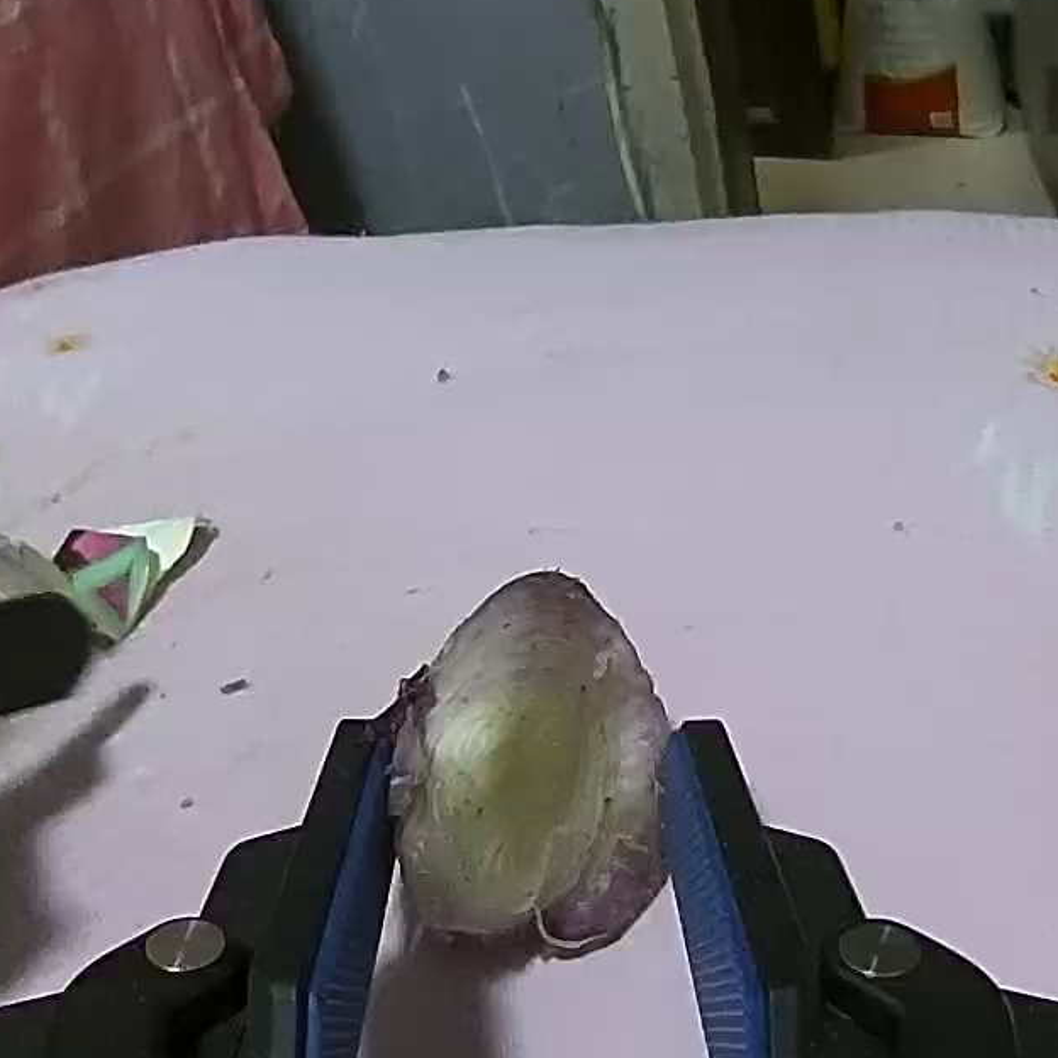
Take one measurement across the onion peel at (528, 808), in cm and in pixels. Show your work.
Physical size ~ 4.5 cm
Opposite edges: (521, 941), (542, 572)
Size in pixels = sqrt((542 - 521)**2 + (941 - 572)**2) = 370 px
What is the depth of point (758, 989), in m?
0.072
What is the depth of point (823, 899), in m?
0.082
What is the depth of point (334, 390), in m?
0.245
